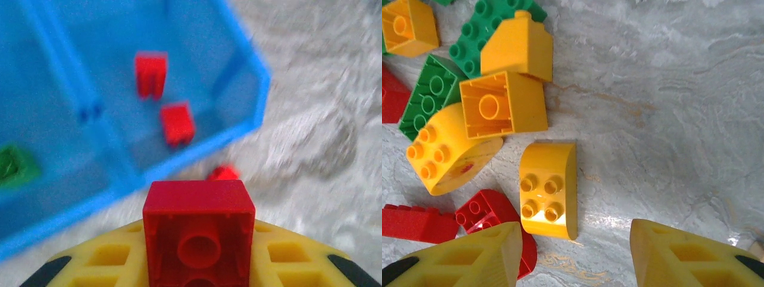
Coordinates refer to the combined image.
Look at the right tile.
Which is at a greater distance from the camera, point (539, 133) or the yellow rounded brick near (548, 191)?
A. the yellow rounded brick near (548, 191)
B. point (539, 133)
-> B
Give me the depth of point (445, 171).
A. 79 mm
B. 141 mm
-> B
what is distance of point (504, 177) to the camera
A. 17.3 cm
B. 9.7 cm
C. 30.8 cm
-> A
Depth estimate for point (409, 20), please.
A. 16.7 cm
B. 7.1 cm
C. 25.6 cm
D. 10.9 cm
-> A
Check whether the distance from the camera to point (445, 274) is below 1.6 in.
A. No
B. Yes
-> A
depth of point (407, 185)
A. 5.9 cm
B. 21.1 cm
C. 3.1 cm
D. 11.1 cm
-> B
